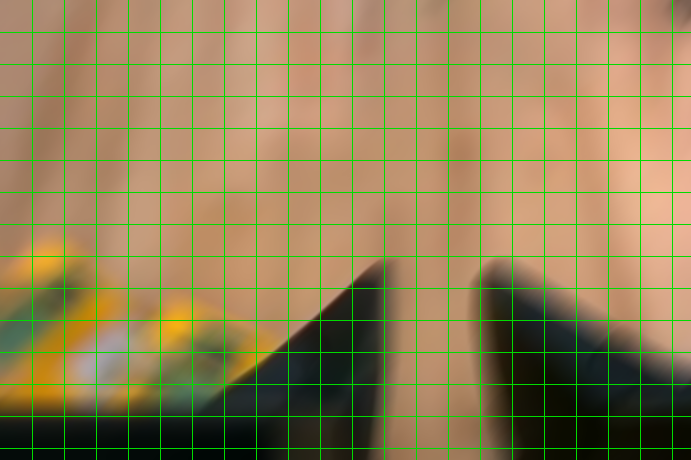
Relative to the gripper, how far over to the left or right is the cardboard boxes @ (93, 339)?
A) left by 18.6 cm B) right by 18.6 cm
A)
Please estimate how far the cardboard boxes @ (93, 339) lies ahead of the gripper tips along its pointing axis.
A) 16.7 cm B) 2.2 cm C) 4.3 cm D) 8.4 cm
A)
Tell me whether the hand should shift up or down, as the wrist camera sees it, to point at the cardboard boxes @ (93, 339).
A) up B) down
B)
